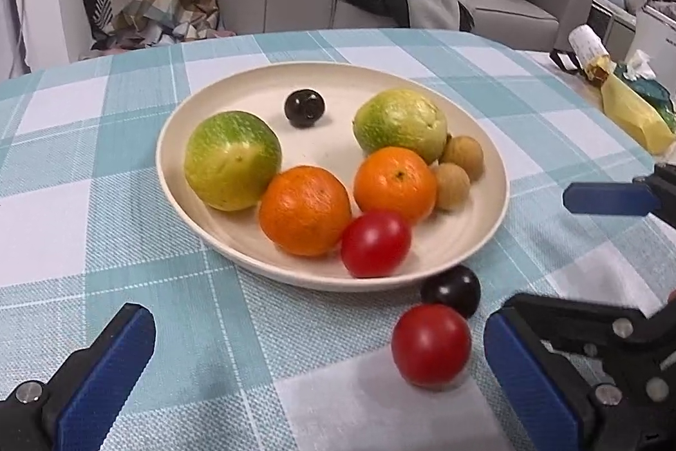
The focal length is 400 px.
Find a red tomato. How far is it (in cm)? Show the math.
Position in the image: (378, 241)
Edge pixels: (341, 244), (410, 244)
Span in pixels = 410 − 341 = 69 px
Real span ≈ 2.9 cm
Distance from the camera = focal length × real span ÷ span in pixels = 400 × 2.9 ÷ 69 = 16.8 cm
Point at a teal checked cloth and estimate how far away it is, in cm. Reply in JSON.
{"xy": [270, 450], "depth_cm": 11.9}
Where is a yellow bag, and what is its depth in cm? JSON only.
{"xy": [628, 110], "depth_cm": 48.7}
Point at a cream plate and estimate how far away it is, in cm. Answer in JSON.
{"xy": [445, 238], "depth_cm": 19.6}
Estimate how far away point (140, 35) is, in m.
1.267
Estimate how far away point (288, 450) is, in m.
0.120
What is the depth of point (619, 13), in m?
1.096
